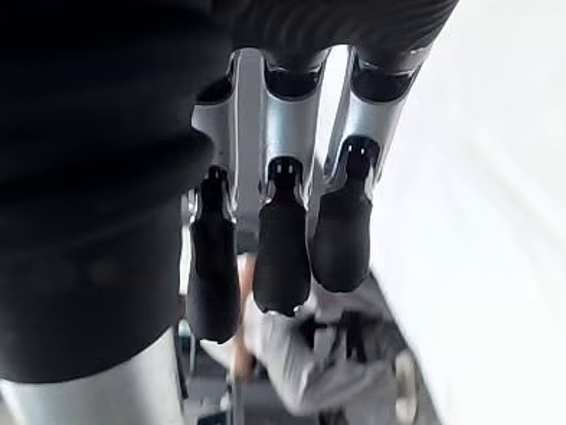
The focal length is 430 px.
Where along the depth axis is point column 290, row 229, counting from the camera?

I'd say 14.3 cm.

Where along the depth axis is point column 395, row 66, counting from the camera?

I'd say 11.3 cm.

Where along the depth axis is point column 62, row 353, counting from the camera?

I'd say 5.6 cm.

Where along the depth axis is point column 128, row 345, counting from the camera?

I'd say 6.2 cm.

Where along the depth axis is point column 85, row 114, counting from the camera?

I'd say 4.8 cm.

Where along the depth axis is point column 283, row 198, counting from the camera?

I'd say 14.2 cm.

